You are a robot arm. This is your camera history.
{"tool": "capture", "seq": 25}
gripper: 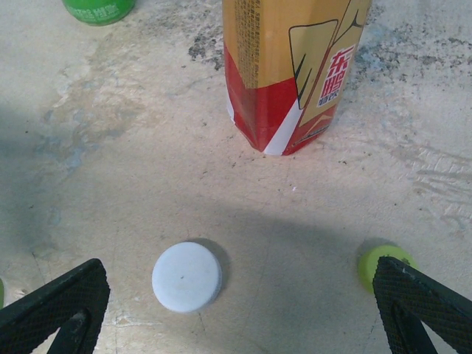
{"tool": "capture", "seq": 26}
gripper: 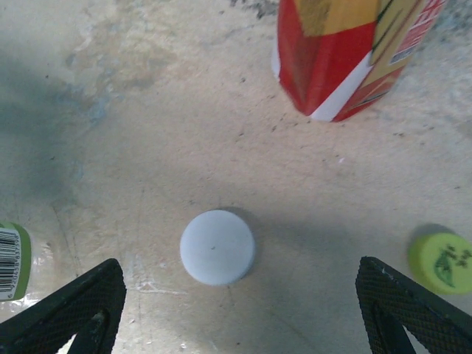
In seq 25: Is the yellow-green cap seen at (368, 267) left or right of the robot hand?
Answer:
Right
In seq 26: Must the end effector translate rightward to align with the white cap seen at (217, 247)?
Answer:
No
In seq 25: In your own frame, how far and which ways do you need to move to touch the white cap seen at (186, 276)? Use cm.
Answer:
Left: 3.0 centimetres, down: 5.5 centimetres and forward: 4.9 centimetres
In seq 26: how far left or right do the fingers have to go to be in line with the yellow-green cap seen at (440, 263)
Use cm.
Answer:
Right: 10.0 centimetres
